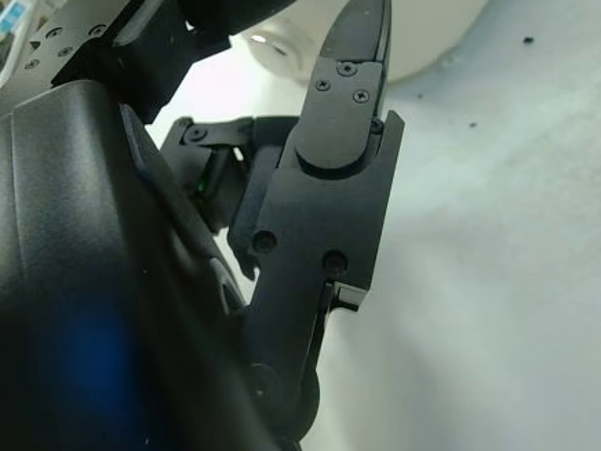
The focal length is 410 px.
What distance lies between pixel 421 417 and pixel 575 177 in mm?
101

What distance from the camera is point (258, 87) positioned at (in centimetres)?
29.7

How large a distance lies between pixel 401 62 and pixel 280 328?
6.94 inches

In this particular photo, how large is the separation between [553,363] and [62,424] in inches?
5.58

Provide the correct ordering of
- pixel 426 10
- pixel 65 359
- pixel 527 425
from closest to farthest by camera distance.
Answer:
pixel 65 359
pixel 527 425
pixel 426 10

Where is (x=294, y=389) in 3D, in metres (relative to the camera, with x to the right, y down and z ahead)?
(-0.001, 0.026, 0.069)

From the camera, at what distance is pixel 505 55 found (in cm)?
19.4

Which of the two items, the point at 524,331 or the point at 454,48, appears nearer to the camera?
the point at 524,331

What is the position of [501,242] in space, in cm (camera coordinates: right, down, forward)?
(7.4, 0.6, 16.3)

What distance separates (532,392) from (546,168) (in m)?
0.079

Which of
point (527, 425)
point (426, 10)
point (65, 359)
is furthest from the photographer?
point (426, 10)

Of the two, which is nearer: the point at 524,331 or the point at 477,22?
the point at 524,331

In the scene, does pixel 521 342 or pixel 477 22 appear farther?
pixel 477 22

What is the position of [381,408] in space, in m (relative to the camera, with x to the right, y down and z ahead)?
(0.029, 0.068, 0.163)

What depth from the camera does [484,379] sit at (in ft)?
0.487

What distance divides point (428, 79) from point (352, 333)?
131 mm

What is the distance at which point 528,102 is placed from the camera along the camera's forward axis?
7.02 inches

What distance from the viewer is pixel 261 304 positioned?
7.4cm

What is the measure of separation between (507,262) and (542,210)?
0.90 inches

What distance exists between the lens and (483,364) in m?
0.151

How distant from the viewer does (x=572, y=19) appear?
0.182 meters

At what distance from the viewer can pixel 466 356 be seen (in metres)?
0.154

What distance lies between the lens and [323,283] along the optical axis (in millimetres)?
76
